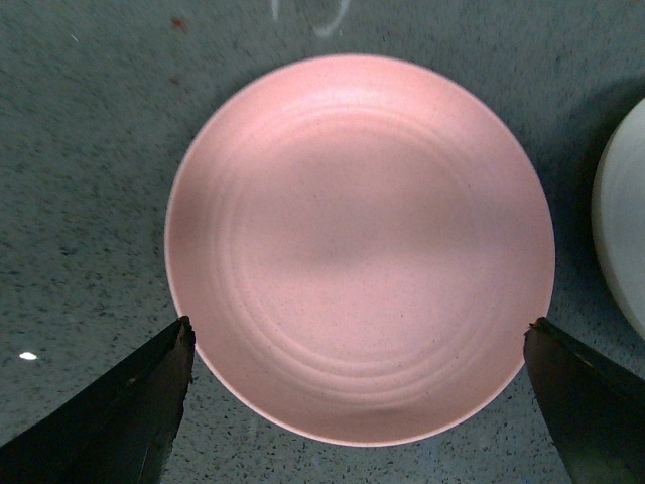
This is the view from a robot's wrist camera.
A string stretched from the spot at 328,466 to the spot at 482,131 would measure 8.6 inches.
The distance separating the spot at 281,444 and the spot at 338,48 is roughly 9.8 inches.
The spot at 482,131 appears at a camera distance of 9.9 inches.
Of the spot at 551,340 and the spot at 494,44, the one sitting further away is the spot at 494,44.
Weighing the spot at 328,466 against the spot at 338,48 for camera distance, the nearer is the spot at 328,466.
